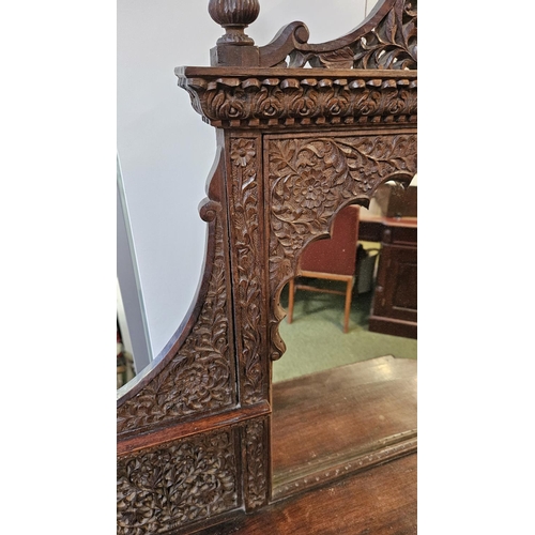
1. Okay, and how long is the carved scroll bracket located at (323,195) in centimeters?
38.3 cm
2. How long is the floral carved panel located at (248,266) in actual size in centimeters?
41.4 cm
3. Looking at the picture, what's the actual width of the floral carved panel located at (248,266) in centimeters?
4.4 cm
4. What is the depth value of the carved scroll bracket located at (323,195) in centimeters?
106.2 cm
